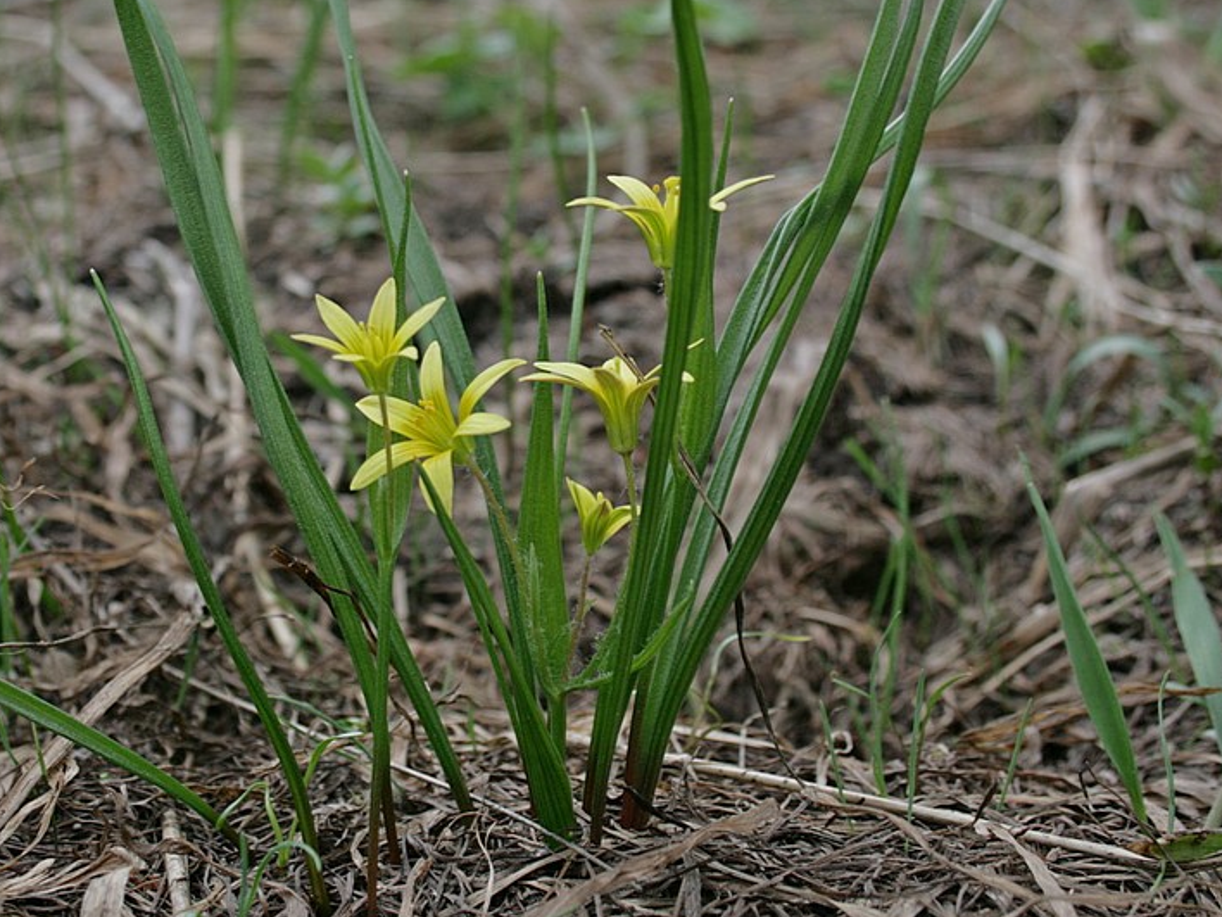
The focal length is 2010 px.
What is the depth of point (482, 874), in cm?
30.5
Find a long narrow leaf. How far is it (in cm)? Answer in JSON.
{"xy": [252, 347], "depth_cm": 29.1}
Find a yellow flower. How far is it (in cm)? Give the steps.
Location: (658, 211)
Endpoints: (572, 206), (772, 177)
Span in pixels = sqrt((772 - 572)^2 + (206 - 177)^2) = 202 px
Real span ≈ 2.9 cm
Depth = focal length * real span / span in pixels = 2010 * 2.9 / 202 = 28.9 cm
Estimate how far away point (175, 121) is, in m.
0.289
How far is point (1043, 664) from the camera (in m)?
0.397
